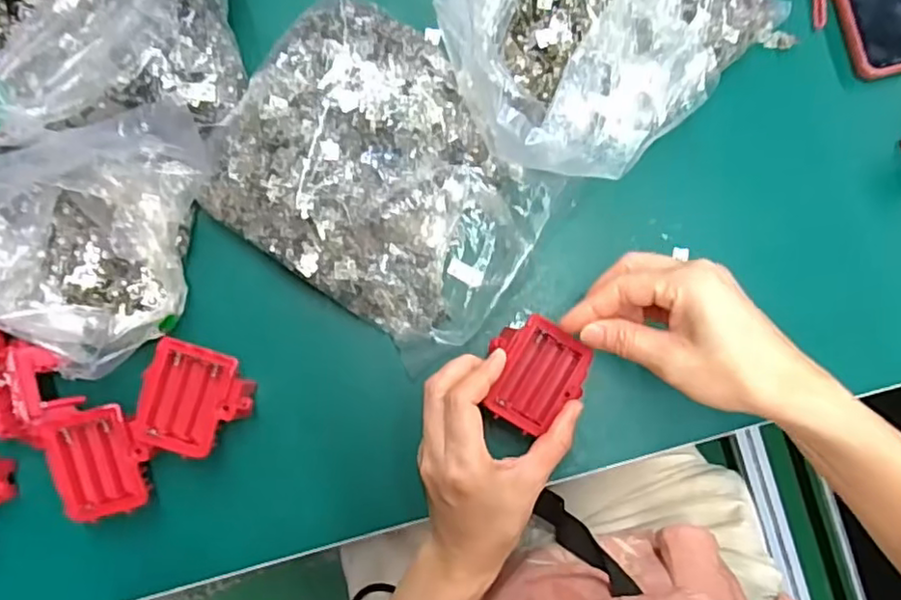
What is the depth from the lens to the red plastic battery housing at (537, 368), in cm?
40.2
